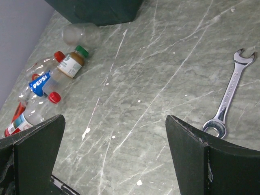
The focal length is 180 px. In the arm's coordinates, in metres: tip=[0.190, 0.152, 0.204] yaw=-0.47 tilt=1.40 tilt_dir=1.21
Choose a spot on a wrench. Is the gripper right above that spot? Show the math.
Wrench: at (228, 95)
Spot straight below the gripper: (180, 155)
Gap right in the picture: about 0.096 m
Gap up in the picture: about 0.087 m
Picture right, in the arm's axes = (cos(yaw), sin(yaw)) = (cos(-0.47), sin(-0.47)) = (0.892, -0.453)
Picture up, in the arm's axes = (-sin(yaw), cos(yaw)) = (0.453, 0.892)
Move = gap right * picture right + gap up * picture up = 0.096 * (0.892, -0.453) + 0.087 * (0.453, 0.892) = (0.125, 0.034) m
New position = tip + move = (0.190, 0.152) + (0.125, 0.034) = (0.315, 0.186) m
Distance to move = sqrt(0.125^2 + 0.034^2) = 0.130 m
Lined up (within 0.02 m)? 0.130 >= 0.02, so no
